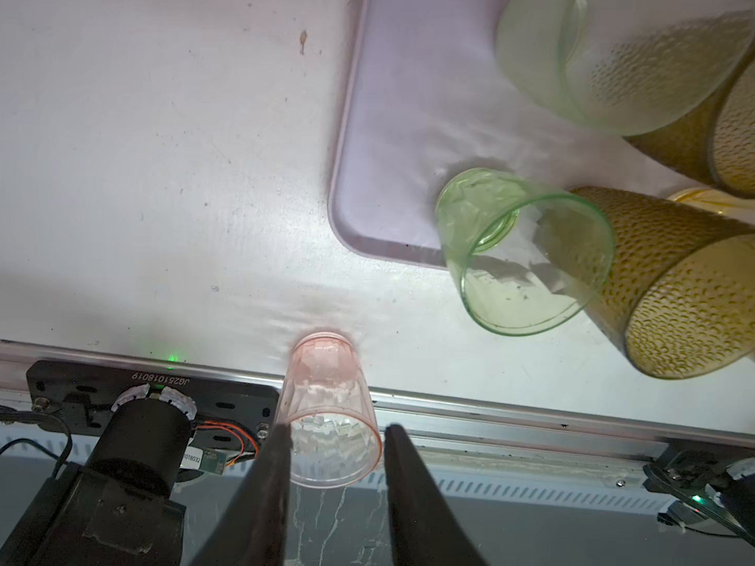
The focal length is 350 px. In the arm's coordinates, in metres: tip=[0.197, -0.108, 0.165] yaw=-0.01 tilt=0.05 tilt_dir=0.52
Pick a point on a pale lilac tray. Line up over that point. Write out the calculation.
Pale lilac tray: at (436, 113)
Spot straight below the gripper: (321, 223)
Error right in the image ≈ 0.068 m
Error up in the image ≈ 0.067 m
Image right, in the arm's axes = (cos(yaw), sin(yaw)) = (cos(-0.01), sin(-0.01)) = (1.000, -0.010)
Image up, in the arm's axes = (-sin(yaw), cos(yaw)) = (0.010, 1.000)
Move = error right × image right + error up × image up = 0.068 × (1.000, -0.010) + 0.067 × (0.010, 1.000) = (0.069, 0.066) m
New position = tip + move = (0.197, -0.108) + (0.069, 0.066) = (0.266, -0.042) m
Length of the move = √(0.069² + 0.066²) = 0.095 m
Lined up to begin with (within 0.02 m)? 0.095 ≥ 0.02, so no
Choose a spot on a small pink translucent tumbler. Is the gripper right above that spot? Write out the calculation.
Small pink translucent tumbler: at (325, 402)
Spot straight below the gripper: (321, 223)
Error right in the image ≈ 0.000 m
Error up in the image ≈ -0.083 m
Image right, in the arm's axes = (cos(yaw), sin(yaw)) = (cos(-0.01), sin(-0.01)) = (1.000, -0.010)
Image up, in the arm's axes = (-sin(yaw), cos(yaw)) = (0.010, 1.000)
Move = error right × image right + error up × image up = 0.000 × (1.000, -0.010) + (-0.083) × (0.010, 1.000) = (-0.001, -0.083) m
New position = tip + move = (0.197, -0.108) + (-0.001, -0.083) = (0.196, -0.191) m
Length of the move = √((-0.001)² + (-0.083)²) = 0.083 m
Lined up (within 0.02 m)? 0.083 ≥ 0.02, so no
